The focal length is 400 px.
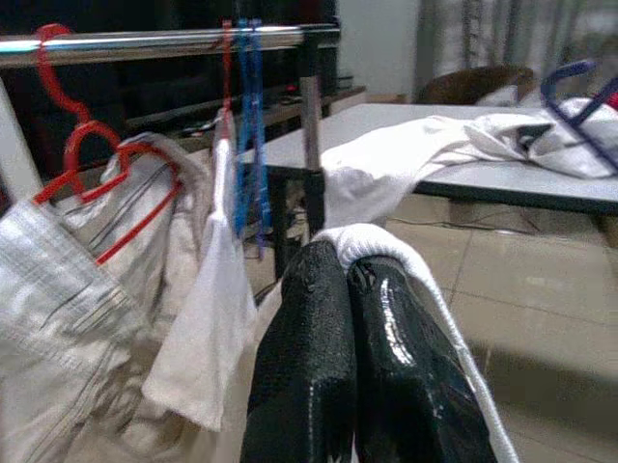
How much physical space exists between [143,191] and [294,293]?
1.177 ft

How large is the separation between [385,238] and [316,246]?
1.7cm

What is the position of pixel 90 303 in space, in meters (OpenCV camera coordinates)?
(-0.163, 0.051, 0.289)

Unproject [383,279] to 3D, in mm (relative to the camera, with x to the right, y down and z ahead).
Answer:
(14, 9, 76)

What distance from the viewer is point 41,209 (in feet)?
0.885

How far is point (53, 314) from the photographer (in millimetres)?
270

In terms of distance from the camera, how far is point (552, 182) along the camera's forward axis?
52.9 cm

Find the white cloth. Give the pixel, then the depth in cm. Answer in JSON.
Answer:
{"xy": [406, 255], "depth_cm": 9.0}

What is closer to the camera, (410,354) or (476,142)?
(410,354)

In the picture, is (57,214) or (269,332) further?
(57,214)

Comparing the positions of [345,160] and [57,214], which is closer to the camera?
[57,214]

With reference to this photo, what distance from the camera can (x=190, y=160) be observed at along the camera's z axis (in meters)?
0.415

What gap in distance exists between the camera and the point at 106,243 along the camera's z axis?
0.342m

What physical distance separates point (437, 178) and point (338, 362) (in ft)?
1.773

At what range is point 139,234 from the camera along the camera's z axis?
0.376 metres

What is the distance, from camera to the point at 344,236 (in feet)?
0.299

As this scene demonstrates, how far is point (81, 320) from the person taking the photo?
0.286 m

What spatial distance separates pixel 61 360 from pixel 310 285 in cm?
28.1
